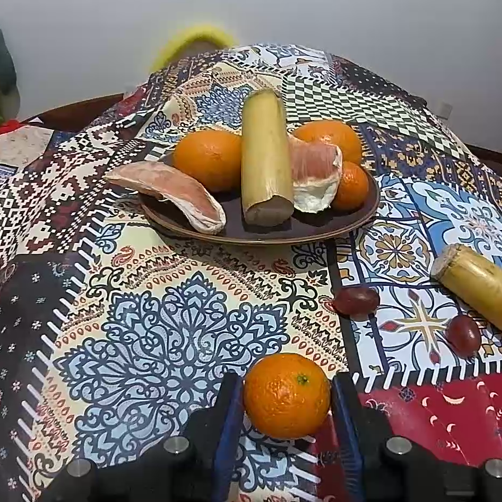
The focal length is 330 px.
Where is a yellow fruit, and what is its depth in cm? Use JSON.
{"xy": [287, 390], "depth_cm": 11.0}
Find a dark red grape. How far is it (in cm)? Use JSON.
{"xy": [464, 334], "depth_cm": 18.0}
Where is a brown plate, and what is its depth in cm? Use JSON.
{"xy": [299, 222], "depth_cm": 23.5}
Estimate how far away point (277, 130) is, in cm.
21.4
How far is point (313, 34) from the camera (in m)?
1.077
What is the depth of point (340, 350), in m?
0.184
